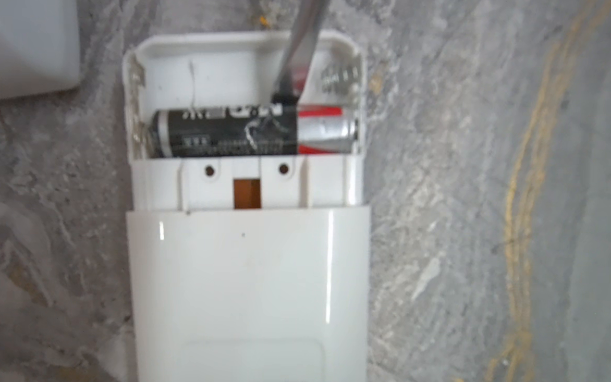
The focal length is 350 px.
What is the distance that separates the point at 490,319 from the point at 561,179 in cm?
3.7

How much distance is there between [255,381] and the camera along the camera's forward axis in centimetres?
7.1

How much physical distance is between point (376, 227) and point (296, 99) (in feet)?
0.12

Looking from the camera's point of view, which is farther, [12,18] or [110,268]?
[110,268]

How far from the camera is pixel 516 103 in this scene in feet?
0.32

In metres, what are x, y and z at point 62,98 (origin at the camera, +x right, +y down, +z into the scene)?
(-0.060, -0.021, 0.082)

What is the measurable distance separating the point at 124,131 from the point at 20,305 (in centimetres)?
5.2

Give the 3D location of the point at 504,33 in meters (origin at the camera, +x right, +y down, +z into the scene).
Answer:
(0.046, -0.034, 0.097)

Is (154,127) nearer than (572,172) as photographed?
Yes

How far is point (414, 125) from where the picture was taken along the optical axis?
94 mm

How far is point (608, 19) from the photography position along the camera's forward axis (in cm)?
10.0

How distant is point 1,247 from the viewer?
80 mm

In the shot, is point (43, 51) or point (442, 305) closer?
point (43, 51)

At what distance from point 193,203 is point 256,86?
3.0 centimetres

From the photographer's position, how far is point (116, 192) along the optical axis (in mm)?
84

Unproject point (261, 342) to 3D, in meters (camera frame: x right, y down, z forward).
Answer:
(-0.010, 0.031, 0.072)

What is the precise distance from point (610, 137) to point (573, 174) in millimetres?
12

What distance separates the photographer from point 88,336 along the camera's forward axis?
0.08 m

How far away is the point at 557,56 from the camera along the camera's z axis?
9.9cm

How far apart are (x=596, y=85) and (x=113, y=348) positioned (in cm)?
13.6

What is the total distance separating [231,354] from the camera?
0.07 m
